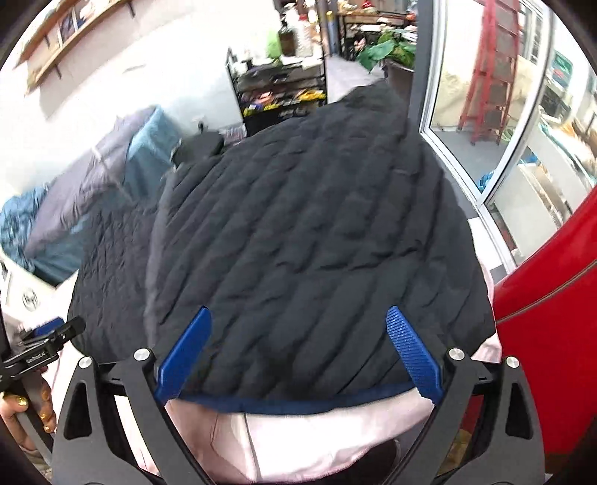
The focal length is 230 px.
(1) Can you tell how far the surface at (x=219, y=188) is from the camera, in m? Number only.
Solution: 0.213
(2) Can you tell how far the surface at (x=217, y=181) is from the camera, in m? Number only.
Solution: 0.218
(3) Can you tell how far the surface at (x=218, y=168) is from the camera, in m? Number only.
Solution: 0.230
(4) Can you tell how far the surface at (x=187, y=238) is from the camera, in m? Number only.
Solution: 0.198
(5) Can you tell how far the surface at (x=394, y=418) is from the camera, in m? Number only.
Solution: 0.261
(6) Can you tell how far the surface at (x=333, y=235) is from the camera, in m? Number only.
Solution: 0.179
